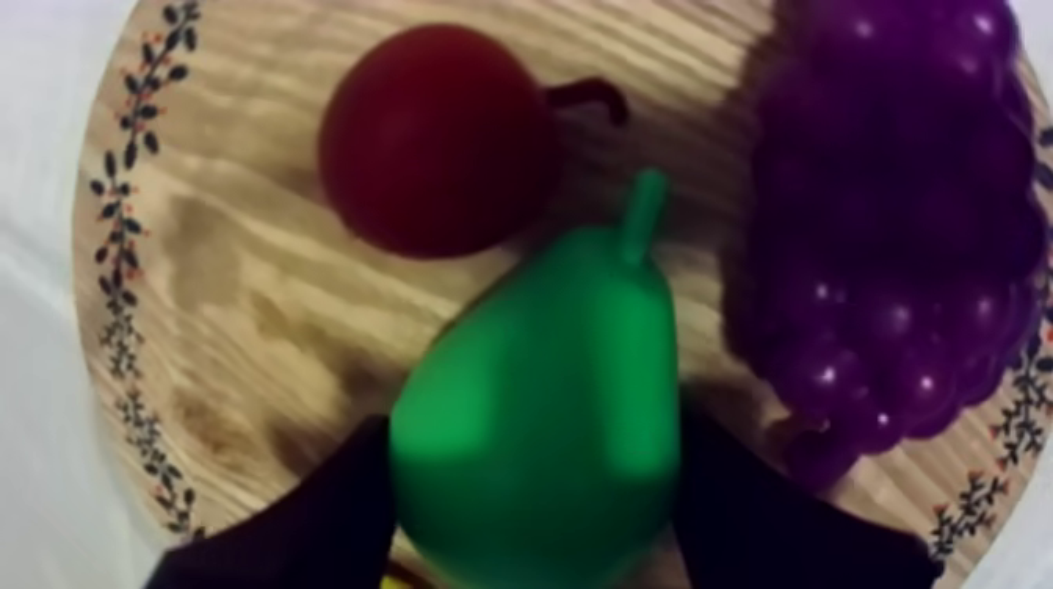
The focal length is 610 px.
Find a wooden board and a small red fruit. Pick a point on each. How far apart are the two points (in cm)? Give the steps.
Wooden board: at (235, 298), depth ≈ 17.7 cm
Small red fruit: at (430, 140), depth ≈ 10.7 cm
Difference across the image ≈ 8.0 cm
Depth difference = 17.7 − 10.7 = 7.0 cm
Distance = √(difference across the image² + depth difference²) = √(8.0² + 7.0²) = 10.6 cm
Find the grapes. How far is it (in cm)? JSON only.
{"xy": [901, 235], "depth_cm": 9.1}
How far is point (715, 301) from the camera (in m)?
0.152
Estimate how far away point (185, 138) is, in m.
0.161
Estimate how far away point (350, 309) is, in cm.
17.2
